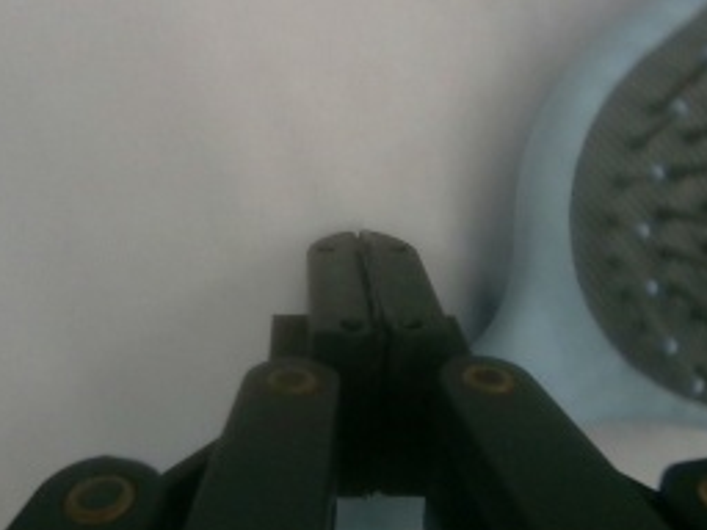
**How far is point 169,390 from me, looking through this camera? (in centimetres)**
about 13 cm

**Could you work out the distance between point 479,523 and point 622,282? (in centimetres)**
about 6 cm

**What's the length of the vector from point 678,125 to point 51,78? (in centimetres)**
about 12 cm

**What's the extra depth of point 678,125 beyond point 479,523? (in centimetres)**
about 4 cm

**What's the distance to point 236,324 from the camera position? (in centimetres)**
about 12 cm

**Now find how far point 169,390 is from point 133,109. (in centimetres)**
about 6 cm

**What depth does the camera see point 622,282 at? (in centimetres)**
about 11 cm

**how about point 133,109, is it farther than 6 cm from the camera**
yes

